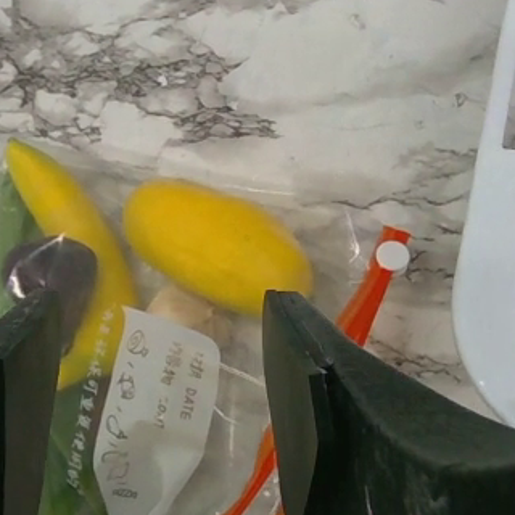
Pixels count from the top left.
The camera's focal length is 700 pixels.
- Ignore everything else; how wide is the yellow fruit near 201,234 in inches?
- About 2.1 in
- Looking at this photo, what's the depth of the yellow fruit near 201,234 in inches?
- About 14.1 in
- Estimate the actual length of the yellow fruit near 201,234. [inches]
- About 4.4 in
